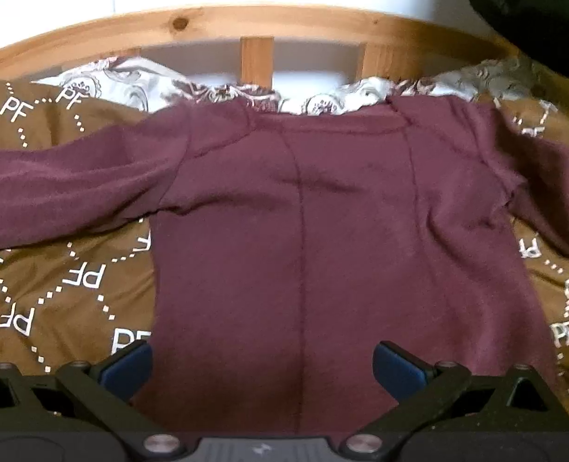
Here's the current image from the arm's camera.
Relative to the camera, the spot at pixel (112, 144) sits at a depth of 0.30m.
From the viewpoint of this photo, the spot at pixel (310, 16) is 0.43m away.
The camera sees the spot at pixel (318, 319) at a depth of 0.25m.
